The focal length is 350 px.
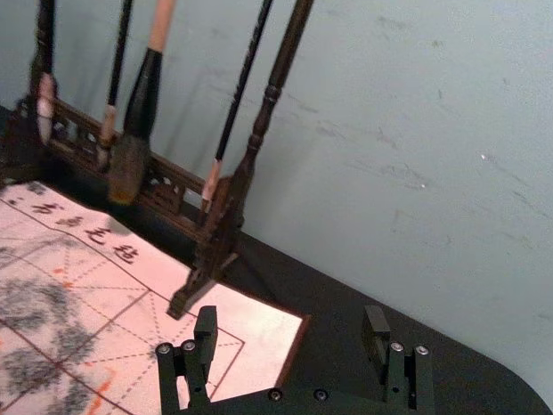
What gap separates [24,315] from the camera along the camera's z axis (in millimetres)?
257

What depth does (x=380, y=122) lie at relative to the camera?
0.37 metres

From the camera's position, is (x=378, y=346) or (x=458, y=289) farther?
(x=458, y=289)

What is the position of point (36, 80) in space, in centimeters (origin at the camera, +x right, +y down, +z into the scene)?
(-23.6, -12.5, 33.9)

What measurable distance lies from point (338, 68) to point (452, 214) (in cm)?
19.6

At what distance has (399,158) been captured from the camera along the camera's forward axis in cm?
37.4

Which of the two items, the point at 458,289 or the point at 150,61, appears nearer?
the point at 150,61

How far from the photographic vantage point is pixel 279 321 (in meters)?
0.34

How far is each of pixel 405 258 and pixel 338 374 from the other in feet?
0.53

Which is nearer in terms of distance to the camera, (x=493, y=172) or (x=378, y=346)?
(x=378, y=346)

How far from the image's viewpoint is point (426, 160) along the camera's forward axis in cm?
36.6

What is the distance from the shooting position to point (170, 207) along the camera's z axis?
338mm

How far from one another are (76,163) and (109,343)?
0.20 metres

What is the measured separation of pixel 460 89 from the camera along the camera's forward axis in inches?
13.19

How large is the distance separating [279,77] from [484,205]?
0.26 metres

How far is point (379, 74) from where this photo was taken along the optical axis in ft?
1.16

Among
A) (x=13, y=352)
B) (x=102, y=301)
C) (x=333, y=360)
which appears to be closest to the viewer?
(x=13, y=352)

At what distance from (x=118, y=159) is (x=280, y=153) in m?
0.18

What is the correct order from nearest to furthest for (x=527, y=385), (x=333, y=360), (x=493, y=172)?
(x=333, y=360) → (x=493, y=172) → (x=527, y=385)

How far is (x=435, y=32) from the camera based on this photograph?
327 mm

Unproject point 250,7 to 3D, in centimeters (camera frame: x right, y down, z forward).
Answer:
(-2.8, -21.6, 37.5)

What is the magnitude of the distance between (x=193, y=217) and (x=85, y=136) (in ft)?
0.48

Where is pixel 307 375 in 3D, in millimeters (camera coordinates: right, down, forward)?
(27, 144, 299)
